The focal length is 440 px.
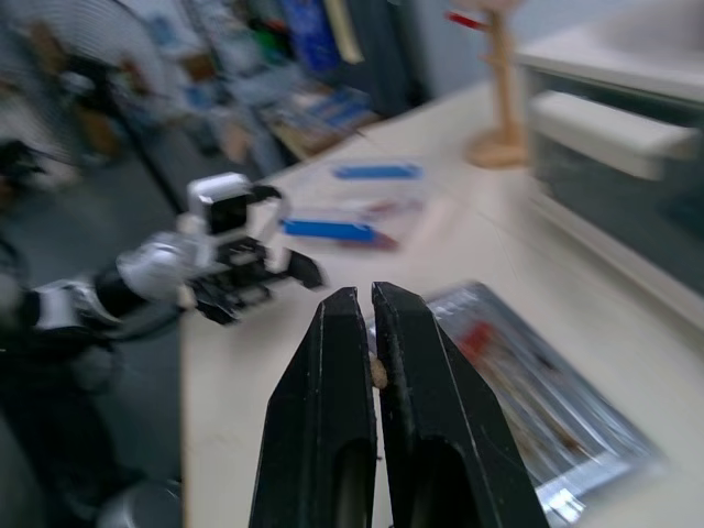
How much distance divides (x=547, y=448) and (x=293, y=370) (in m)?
0.30

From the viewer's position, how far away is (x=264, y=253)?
0.46m

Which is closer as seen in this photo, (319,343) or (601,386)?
(319,343)

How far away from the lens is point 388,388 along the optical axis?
0.07m

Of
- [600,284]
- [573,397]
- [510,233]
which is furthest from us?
[510,233]

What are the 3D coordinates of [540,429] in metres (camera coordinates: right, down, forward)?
(0.142, 0.121, 0.313)

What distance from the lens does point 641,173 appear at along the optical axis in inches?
11.39

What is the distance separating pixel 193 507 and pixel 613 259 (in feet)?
1.41

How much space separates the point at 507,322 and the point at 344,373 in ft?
1.20

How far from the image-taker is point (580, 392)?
32.6 centimetres

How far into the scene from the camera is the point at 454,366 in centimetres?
6.9

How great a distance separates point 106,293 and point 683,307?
0.55 m

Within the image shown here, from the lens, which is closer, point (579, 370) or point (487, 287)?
point (579, 370)

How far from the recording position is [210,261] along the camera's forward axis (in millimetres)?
435

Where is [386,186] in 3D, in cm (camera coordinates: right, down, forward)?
(5.9, -11.2, 63.5)

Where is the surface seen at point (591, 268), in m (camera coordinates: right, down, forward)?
(0.242, 0.006, 0.426)

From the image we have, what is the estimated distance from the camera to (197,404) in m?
0.44

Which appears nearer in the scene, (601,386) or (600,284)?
(601,386)

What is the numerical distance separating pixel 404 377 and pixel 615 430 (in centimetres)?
30.6

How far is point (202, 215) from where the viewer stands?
0.41 metres

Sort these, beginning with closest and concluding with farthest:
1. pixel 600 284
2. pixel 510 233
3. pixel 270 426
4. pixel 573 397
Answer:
pixel 270 426
pixel 573 397
pixel 600 284
pixel 510 233

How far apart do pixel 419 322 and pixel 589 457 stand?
28.5 centimetres

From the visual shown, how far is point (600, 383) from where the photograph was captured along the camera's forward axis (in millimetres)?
327
